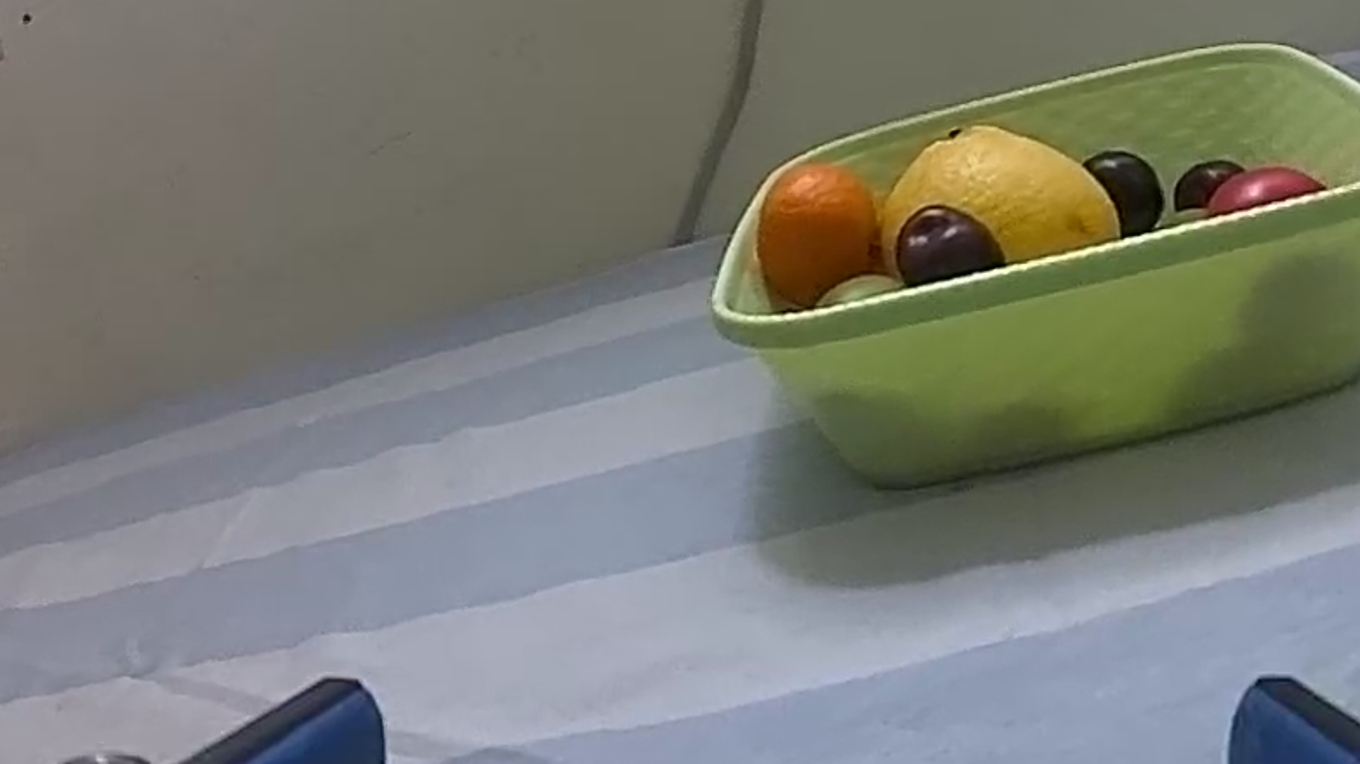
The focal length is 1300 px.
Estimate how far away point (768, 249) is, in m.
0.337
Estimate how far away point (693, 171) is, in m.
0.604
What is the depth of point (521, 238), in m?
0.615
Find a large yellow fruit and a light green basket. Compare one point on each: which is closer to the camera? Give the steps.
Large yellow fruit: pixel (1020, 190), depth ≈ 32.0 cm
Light green basket: pixel (1164, 330), depth ≈ 27.1 cm
Compare the depths: 27.1 < 32.0
Closer: light green basket
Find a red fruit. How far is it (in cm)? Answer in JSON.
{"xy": [1270, 181], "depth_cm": 27.6}
